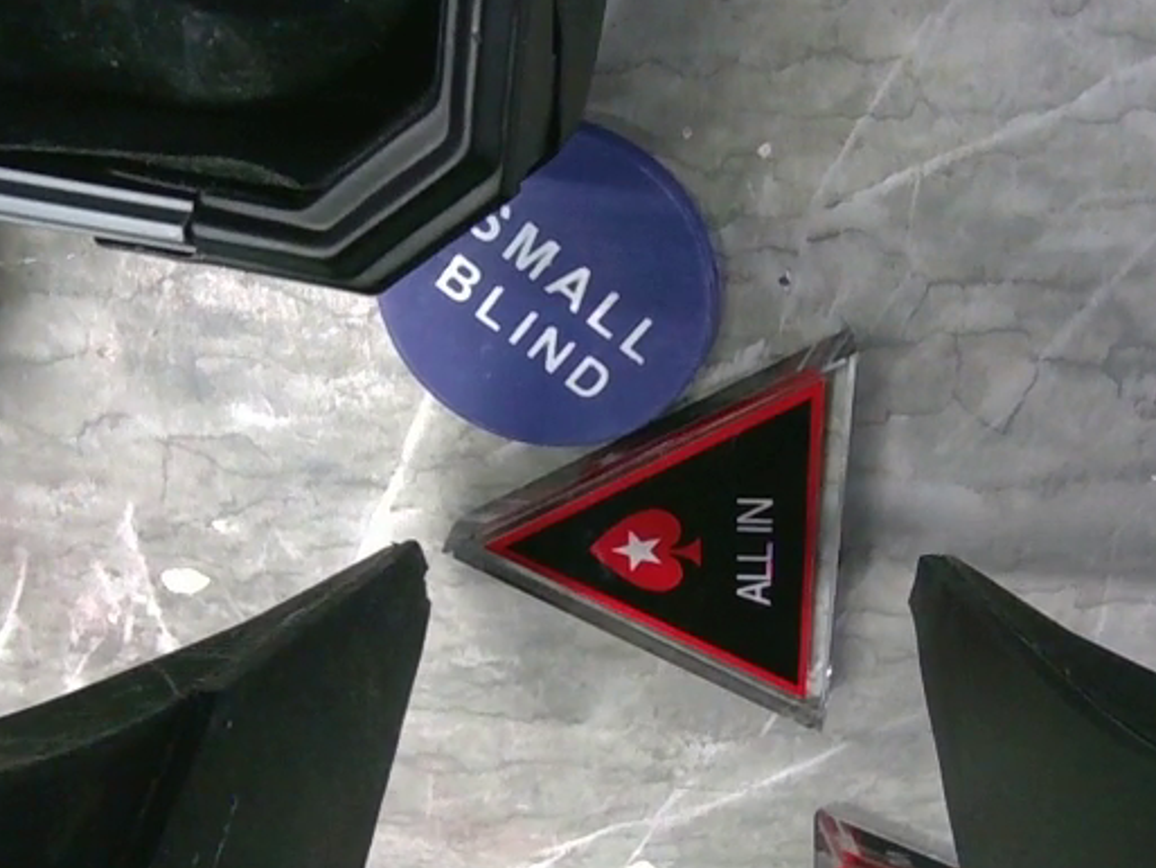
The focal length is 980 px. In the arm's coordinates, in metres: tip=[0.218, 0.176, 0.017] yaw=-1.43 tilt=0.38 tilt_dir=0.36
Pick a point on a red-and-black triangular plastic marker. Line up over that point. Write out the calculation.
Red-and-black triangular plastic marker: pixel (668, 539)
Where the gripper would land: (666, 561)
Gap right in the picture ≈ 0.001 m
Gap up in the picture ≈ 0.004 m
Picture right, in the arm's axes = (cos(yaw), sin(yaw)) = (cos(-1.43), sin(-1.43)) = (0.140, -0.990)
Picture up, in the arm's axes = (-sin(yaw), cos(yaw)) = (0.990, 0.140)
Move = gap right * picture right + gap up * picture up = 0.001 * (0.140, -0.990) + 0.004 * (0.990, 0.140) = (0.004, 0.000) m
Goal = tip + move = (0.218, 0.176) + (0.004, 0.000) = (0.222, 0.176) m
Length of the move = sqrt(0.004^2 + 0.000^2) = 0.004 m
Lined up before moving (within 0.02 m)? 0.004 < 0.02, so yes
